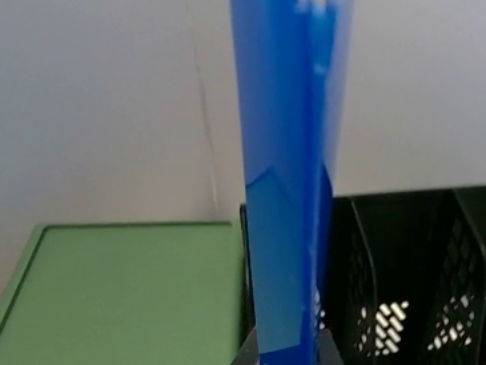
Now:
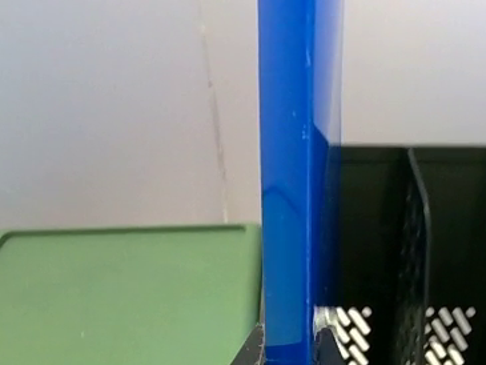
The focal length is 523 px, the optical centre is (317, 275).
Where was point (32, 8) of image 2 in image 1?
[50, 32]
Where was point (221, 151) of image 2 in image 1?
[209, 124]
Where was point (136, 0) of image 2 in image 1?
[133, 7]
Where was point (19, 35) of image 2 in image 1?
[41, 56]
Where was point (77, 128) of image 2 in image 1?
[90, 124]
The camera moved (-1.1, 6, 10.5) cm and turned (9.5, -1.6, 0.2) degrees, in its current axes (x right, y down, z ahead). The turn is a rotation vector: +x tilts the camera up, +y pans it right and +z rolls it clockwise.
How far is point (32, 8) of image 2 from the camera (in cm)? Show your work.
Same point in image 1: (50, 32)
Lens distortion: small
Without the rotation = (50, 32) rotated by (-9.5, 1.6, -0.2) degrees = (82, 134)
Parallax in y = 134 - 8 = 126 px
Pixels from centre = 134 - 275 = -141 px
Depth = (focal length × move down - pixels from centre × move ahead) / parallax = (523 × 6 - (-141) × 10.5) / 126 = (3138 - (-1480.5)) / 126 = 4618.5 / 126 = 36.7 cm
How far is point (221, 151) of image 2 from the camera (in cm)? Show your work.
Same point in image 1: (209, 124)
Lens distortion: small
Without the rotation = (209, 124) rotated by (-9.5, 1.6, -0.2) degrees = (227, 215)
Parallax in y = 215 - 151 = 64 px
Pixels from centre = 215 - 275 = -60 px
Depth = (focal length × move down - pixels from centre × move ahead) / parallax = (523 × 6 - (-60) × 10.5) / 64 = (3138 - (-630)) / 64 = 3768 / 64 = 58.9 cm
